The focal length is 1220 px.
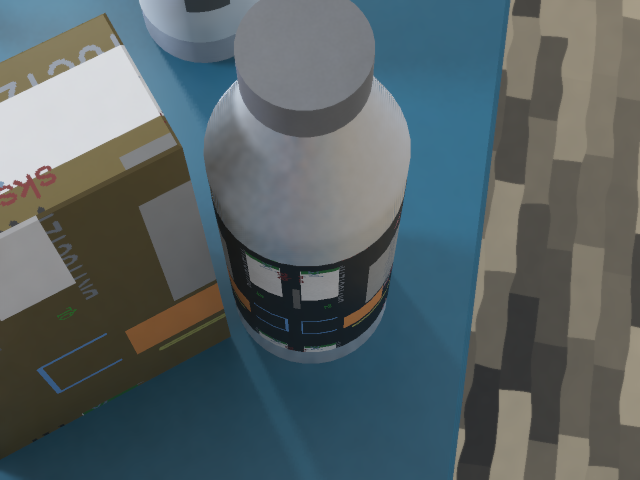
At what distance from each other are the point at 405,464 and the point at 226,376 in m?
0.065

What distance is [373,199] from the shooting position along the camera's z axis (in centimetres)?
29.3

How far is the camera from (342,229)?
0.295m

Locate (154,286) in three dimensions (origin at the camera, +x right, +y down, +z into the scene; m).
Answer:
(-0.045, 0.013, 0.330)

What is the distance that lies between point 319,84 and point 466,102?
0.192 m

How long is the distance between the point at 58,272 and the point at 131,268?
0.084 feet

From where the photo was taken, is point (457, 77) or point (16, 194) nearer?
point (16, 194)

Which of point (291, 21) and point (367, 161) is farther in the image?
point (367, 161)

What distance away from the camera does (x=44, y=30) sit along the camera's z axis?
0.449m

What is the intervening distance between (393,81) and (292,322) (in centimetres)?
12.0

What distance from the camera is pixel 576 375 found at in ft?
4.154

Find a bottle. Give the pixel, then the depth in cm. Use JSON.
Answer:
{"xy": [307, 178], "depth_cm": 28.0}

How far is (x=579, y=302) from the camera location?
129.4cm

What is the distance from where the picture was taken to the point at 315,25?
0.853ft

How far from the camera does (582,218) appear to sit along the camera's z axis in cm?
132.7

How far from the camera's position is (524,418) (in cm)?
125.0

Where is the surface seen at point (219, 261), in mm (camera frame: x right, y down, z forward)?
(-34, 7, 418)

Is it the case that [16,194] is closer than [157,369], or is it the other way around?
[16,194]
